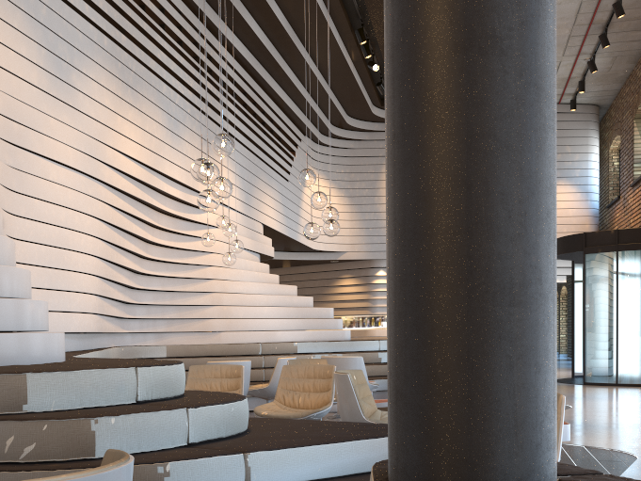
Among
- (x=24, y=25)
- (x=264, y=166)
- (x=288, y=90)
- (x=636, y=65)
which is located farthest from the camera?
(x=636, y=65)

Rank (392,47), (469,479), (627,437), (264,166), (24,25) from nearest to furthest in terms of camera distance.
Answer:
1. (469,479)
2. (392,47)
3. (24,25)
4. (627,437)
5. (264,166)

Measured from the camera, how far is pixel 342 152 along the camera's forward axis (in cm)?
1949

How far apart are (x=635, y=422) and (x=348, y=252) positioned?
10684mm

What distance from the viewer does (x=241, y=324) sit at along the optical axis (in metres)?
11.7

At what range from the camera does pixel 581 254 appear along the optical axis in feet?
58.4

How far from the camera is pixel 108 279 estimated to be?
27.7 feet

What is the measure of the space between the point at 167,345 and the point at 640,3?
924cm

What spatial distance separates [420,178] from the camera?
1805mm

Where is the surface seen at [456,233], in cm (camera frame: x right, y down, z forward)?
(28, -1, 175)

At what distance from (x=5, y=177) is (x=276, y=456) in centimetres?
367

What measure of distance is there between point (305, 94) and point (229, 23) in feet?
13.1

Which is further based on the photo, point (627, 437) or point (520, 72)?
point (627, 437)

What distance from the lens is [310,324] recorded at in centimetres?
1273

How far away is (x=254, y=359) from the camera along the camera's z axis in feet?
37.6

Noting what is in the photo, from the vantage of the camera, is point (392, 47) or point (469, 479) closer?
point (469, 479)

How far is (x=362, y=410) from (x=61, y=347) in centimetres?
230

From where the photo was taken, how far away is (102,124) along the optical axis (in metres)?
8.02

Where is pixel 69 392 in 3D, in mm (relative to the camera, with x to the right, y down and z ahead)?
(-1074, 644, 3445)

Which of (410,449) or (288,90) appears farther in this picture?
(288,90)

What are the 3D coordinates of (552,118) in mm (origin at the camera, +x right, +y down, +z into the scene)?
(489, -253, 1853)

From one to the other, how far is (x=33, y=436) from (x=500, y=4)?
2339 mm

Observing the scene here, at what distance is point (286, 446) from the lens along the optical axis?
3.59m
